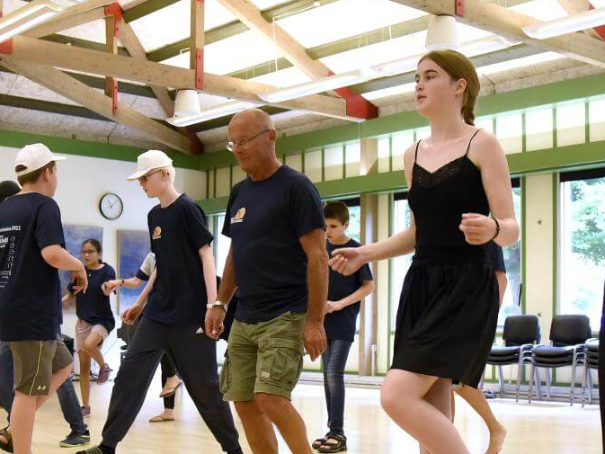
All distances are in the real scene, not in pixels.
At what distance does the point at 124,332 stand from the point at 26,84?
6.94 metres

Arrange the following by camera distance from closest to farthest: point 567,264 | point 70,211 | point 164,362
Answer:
point 164,362
point 567,264
point 70,211

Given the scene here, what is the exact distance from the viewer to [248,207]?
3.66 metres

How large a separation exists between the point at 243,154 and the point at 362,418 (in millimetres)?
4839

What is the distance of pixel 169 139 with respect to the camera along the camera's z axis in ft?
54.4

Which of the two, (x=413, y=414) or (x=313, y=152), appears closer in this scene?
(x=413, y=414)

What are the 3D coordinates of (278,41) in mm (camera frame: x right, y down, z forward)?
(-328, -2432, 13240)

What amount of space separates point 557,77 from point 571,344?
3.48 meters

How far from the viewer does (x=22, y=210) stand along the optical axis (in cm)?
446

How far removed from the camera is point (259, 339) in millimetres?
3576

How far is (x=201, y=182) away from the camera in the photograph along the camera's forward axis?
17.4 meters

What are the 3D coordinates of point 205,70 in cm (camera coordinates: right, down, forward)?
(-135, -214, 1374)

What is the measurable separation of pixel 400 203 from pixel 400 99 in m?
1.49

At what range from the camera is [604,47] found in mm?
11465

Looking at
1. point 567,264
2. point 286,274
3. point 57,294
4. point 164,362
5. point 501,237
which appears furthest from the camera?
point 567,264

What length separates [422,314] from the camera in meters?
2.74

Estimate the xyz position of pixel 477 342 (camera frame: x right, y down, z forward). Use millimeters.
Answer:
(483, 322, 2708)

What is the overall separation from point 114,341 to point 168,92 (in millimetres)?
4213

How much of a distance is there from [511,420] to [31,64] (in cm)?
779

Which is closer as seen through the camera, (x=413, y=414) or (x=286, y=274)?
(x=413, y=414)

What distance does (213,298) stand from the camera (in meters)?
4.37

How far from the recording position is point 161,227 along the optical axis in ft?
15.2

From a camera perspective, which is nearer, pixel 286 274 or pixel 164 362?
pixel 286 274
